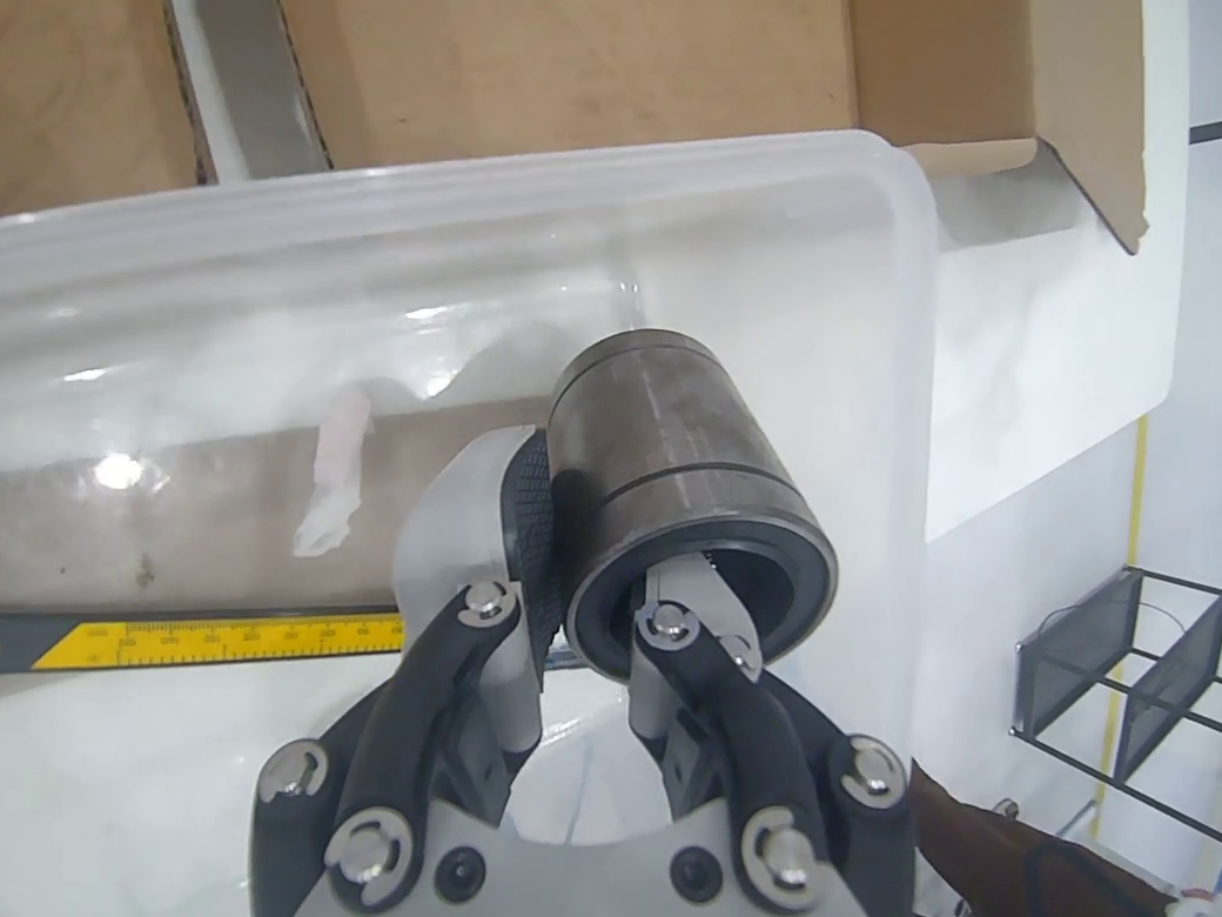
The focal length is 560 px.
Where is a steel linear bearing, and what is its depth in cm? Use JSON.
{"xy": [677, 463], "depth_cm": 10.8}
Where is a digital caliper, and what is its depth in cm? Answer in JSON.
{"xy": [132, 641], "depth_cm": 14.6}
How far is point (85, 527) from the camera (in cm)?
14.2
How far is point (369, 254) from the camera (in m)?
0.16
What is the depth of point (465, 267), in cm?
16.9
